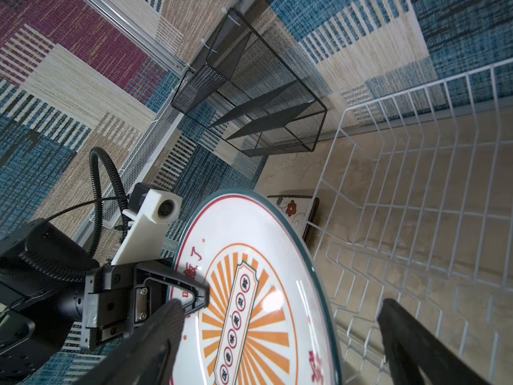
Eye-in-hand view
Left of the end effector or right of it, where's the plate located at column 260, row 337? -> Should be left.
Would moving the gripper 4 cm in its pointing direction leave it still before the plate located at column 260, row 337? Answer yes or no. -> no
